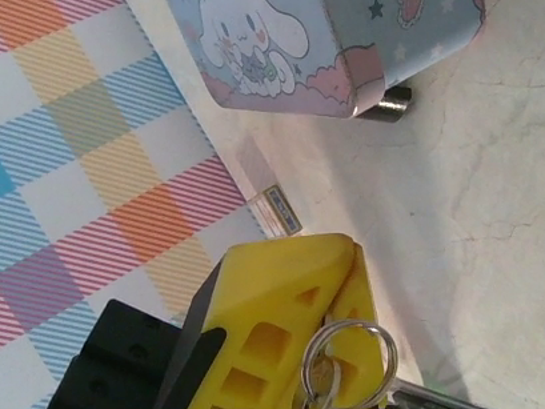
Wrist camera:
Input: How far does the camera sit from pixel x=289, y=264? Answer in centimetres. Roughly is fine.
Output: Along the camera's viewing axis, pixel x=289, y=264 is 13 cm out.
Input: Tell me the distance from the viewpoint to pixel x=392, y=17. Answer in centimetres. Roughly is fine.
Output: From the lens, pixel x=392, y=17 is about 20 cm away.
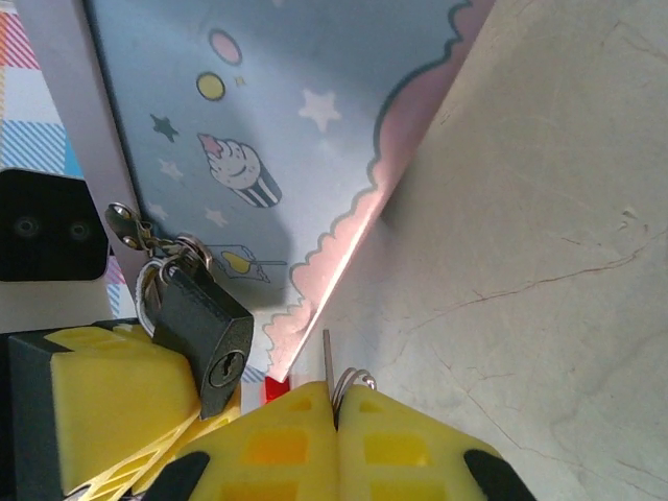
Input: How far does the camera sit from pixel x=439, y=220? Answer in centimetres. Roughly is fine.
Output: Along the camera's viewing axis, pixel x=439, y=220 is 18 cm out.
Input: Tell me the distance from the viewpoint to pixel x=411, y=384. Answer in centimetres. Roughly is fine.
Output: From the lens, pixel x=411, y=384 is about 21 cm away.
